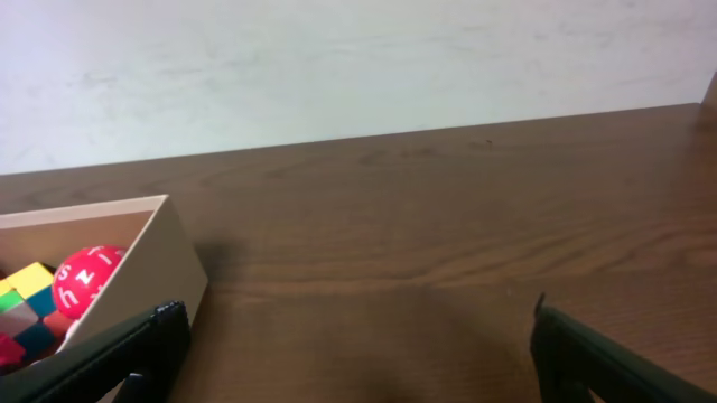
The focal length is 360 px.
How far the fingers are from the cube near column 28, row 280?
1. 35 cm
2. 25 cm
1. 35 cm
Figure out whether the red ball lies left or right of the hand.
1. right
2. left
2. left
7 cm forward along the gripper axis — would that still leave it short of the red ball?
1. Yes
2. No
1. Yes
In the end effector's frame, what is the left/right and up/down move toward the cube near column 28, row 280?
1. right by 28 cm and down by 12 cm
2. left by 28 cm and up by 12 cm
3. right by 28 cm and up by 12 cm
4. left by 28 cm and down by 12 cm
4. left by 28 cm and down by 12 cm
